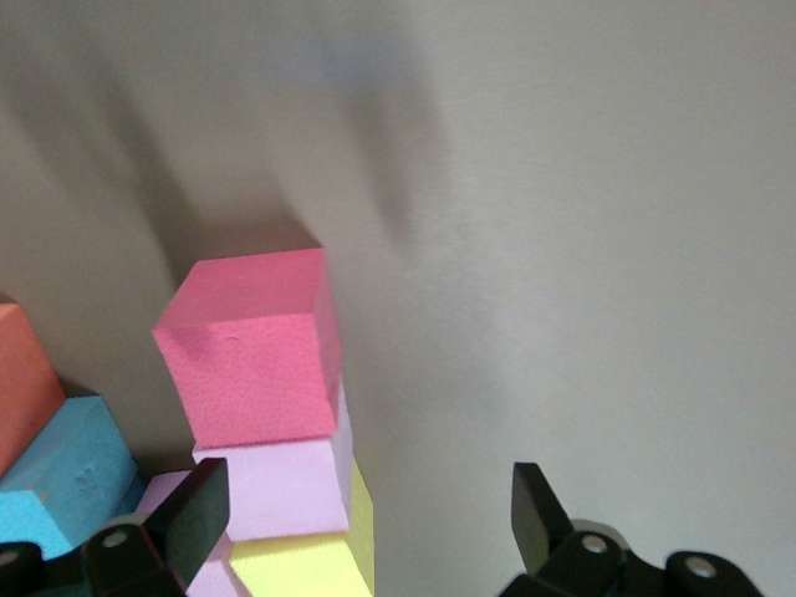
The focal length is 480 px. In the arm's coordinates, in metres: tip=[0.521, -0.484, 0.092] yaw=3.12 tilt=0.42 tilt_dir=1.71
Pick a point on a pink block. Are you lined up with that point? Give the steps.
Pink block: pixel (246, 336)
Going straight down, the gripper lands at: (366, 334)
Gap right in the image ≈ -0.042 m
Gap up in the image ≈ 0.040 m
Image right, in the arm's axes = (cos(yaw), sin(yaw)) = (cos(3.12), sin(3.12)) = (-1.000, 0.022)
Image up, in the arm's axes = (-sin(yaw), cos(yaw)) = (-0.022, -1.000)
Move = gap right × image right + gap up × image up = -0.042 × (-1.000, 0.022) + 0.040 × (-0.022, -1.000) = (0.041, -0.041) m
New position = tip + move = (0.521, -0.484) + (0.041, -0.041) = (0.562, -0.525) m
Distance to move = √(0.041² + (-0.041)²) = 0.058 m
Lined up (within 0.02 m)? 0.058 ≥ 0.02, so no
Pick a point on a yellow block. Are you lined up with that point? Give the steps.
Yellow block: pixel (314, 565)
Going straight down, the gripper lands at: (366, 334)
Gap right in the image ≈ -0.032 m
Gap up in the image ≈ -0.094 m
Image right, in the arm's axes = (cos(yaw), sin(yaw)) = (cos(3.12), sin(3.12)) = (-1.000, 0.022)
Image up, in the arm's axes = (-sin(yaw), cos(yaw)) = (-0.022, -1.000)
Move = gap right × image right + gap up × image up = -0.032 × (-1.000, 0.022) + (-0.094) × (-0.022, -1.000) = (0.034, 0.093) m
New position = tip + move = (0.521, -0.484) + (0.034, 0.093) = (0.555, -0.391) m
Distance to move = √(0.034² + 0.093²) = 0.099 m
Lined up (within 0.02 m)? 0.099 ≥ 0.02, so no
